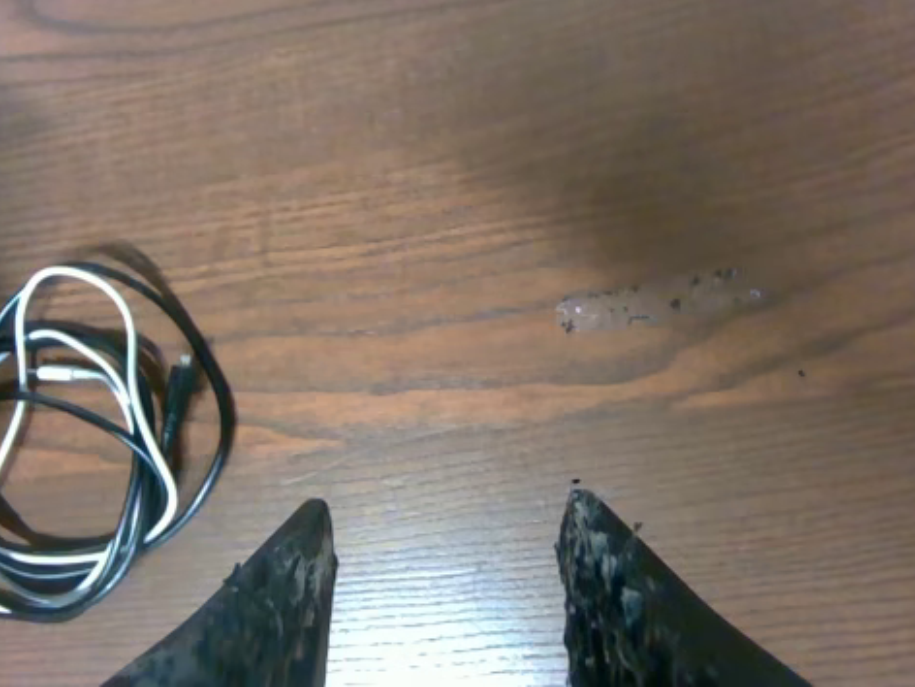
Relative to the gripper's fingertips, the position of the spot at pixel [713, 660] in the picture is lower.
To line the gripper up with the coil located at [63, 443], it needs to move 17 centimetres to the left.
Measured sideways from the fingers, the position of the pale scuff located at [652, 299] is 9 centimetres to the right.
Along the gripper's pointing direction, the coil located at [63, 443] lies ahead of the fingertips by 17 centimetres.
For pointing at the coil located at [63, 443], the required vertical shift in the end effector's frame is down.
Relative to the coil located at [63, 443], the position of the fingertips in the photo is lower.
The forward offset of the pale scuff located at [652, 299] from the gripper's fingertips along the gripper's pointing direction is 17 centimetres.
